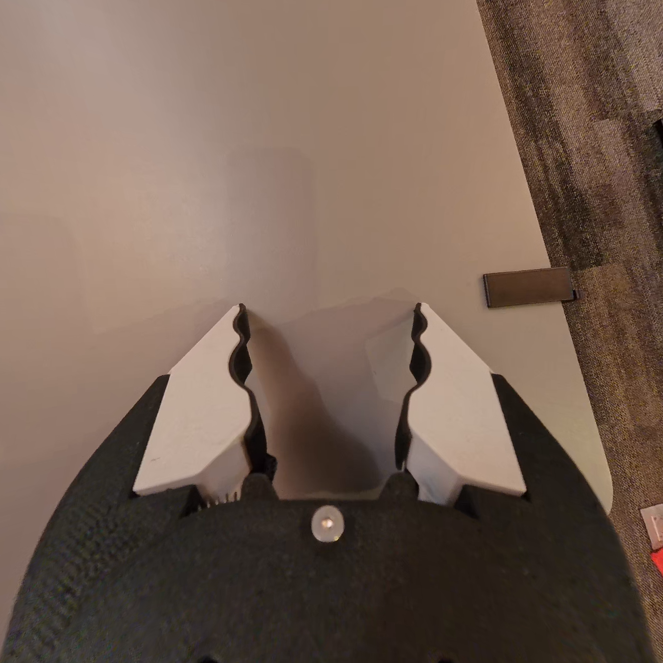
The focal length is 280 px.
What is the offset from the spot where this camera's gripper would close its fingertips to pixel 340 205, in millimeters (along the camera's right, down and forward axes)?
(4, -53, -2)

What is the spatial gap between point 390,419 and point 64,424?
0.16m

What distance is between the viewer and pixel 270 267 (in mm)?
146

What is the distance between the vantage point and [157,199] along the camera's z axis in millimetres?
146

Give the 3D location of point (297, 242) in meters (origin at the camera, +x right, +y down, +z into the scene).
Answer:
(-0.018, -0.047, 0.148)

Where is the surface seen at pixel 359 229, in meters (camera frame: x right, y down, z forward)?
(0.015, -0.055, 0.150)

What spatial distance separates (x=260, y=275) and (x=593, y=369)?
1181mm

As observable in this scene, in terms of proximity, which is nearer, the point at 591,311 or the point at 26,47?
the point at 26,47

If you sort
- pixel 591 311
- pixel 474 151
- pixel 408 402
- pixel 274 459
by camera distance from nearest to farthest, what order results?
1. pixel 408 402
2. pixel 274 459
3. pixel 474 151
4. pixel 591 311

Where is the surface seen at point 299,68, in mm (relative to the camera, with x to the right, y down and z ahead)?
(-18, -149, 158)

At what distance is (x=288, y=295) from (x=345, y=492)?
0.10 meters

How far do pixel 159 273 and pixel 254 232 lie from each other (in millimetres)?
53

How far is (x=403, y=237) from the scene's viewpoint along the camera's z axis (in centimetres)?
15.0

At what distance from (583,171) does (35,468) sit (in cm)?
144.3

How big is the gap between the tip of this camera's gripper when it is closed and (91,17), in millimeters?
208

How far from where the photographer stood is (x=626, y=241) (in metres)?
0.94

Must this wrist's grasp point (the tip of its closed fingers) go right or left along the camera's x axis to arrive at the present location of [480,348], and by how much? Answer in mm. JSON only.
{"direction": "right", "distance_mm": 77}

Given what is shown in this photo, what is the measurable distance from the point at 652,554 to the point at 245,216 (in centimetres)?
145.7

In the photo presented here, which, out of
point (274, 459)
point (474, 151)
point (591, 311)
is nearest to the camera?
point (274, 459)

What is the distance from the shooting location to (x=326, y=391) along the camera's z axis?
141 millimetres

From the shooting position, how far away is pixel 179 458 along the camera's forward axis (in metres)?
0.06

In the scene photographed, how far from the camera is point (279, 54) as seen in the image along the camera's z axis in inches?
6.22

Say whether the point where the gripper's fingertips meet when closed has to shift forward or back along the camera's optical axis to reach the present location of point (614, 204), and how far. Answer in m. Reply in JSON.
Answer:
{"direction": "forward", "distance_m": 0.798}

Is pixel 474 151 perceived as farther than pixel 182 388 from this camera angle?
Yes

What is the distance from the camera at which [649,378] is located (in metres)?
0.90

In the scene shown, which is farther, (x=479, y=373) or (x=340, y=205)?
(x=340, y=205)

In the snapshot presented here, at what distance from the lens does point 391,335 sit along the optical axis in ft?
0.47
